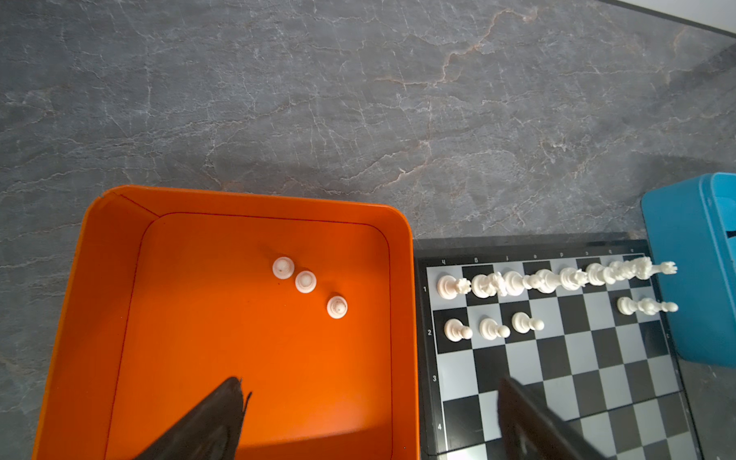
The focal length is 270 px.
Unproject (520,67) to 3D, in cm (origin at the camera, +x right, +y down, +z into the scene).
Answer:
(18.1, -18.1, 32.4)

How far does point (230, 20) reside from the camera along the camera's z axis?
25.0 centimetres

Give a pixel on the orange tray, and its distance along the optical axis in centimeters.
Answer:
(110, 282), 16.3 centimeters

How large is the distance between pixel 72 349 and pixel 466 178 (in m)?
0.299

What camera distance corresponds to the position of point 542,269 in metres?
0.245

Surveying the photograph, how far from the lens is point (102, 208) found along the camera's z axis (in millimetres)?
150

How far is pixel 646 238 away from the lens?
31.4 centimetres

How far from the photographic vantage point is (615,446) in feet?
0.754

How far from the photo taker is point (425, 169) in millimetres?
264

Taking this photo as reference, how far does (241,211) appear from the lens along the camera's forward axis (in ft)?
0.649

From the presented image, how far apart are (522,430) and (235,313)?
0.605 feet

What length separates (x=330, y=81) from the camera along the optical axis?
0.260 m

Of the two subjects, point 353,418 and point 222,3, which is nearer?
point 353,418

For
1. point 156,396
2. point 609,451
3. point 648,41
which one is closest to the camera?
point 156,396

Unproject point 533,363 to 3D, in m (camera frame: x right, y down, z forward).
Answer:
(0.141, 0.106, 0.228)

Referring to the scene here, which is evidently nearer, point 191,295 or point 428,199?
point 191,295

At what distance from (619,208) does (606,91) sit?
151 millimetres

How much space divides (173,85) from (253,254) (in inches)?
5.79
